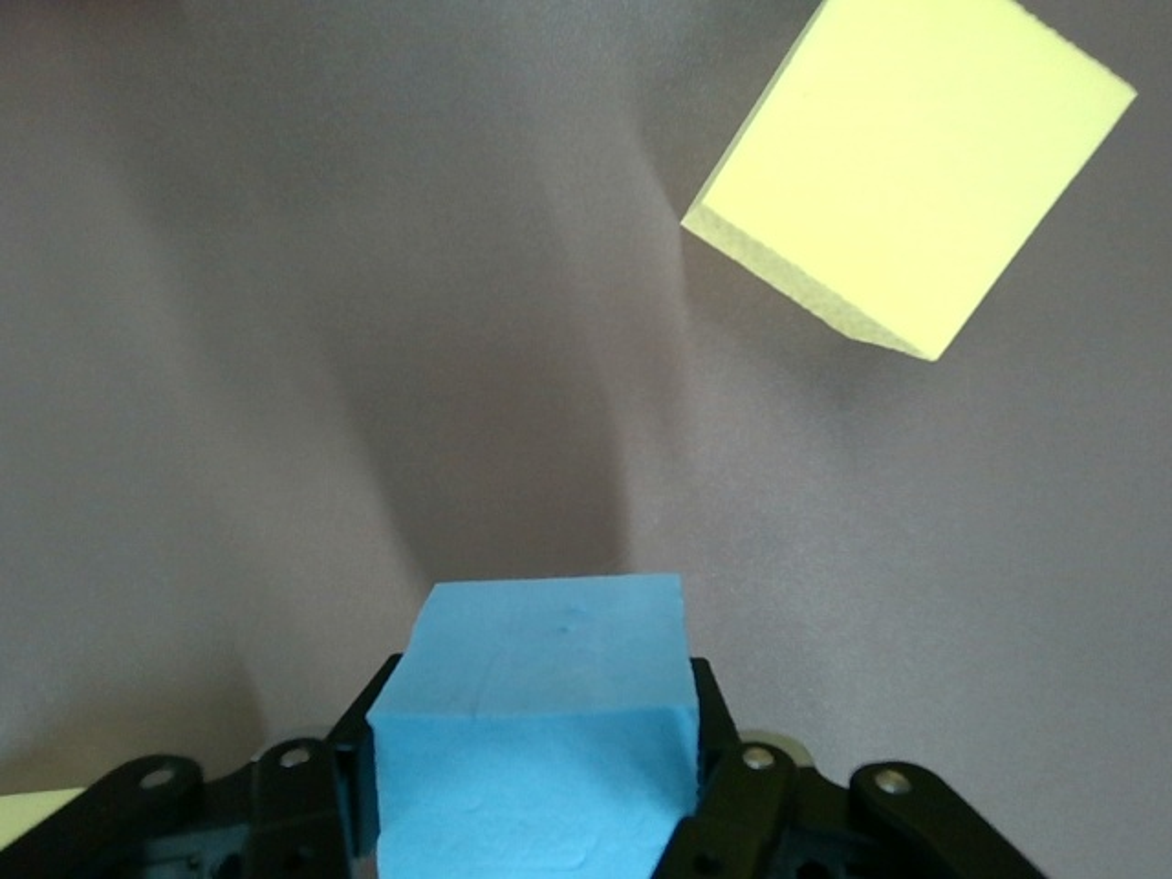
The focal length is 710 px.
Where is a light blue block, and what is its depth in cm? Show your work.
Location: (535, 718)
Opposite edges: (372, 727), (696, 727)
Apparent span = 696 - 372 = 324 px
Physical span ~ 5.7 cm
Distance from the camera = focal length * physical span / apparent span = 710 * 5.7 / 324 = 12.5 cm
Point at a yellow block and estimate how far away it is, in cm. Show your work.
Location: (918, 132)
Opposite edges: (781, 68), (1028, 235)
Apparent span = sqrt((1028 - 781)**2 + (235 - 68)**2) = 298 px
Physical span ~ 6.1 cm
Distance from the camera = focal length * physical span / apparent span = 710 * 6.1 / 298 = 14.5 cm
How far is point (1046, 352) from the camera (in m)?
0.207
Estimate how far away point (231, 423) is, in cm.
22.3
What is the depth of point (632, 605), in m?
0.155
